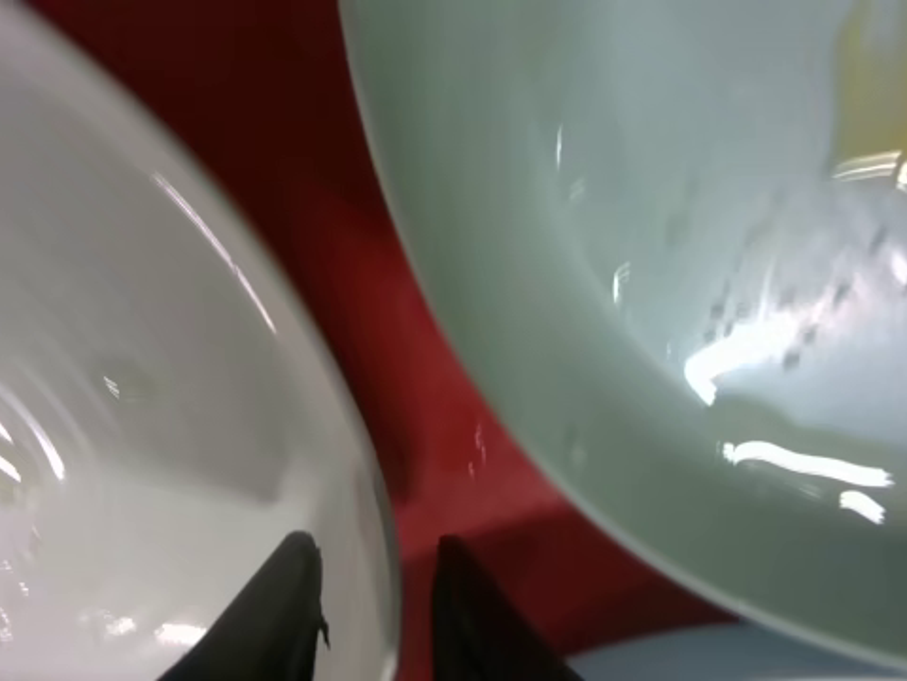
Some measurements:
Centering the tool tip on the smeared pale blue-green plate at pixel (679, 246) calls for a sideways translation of 3.8cm to the right.
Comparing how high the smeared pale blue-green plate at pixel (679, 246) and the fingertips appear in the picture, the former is higher.
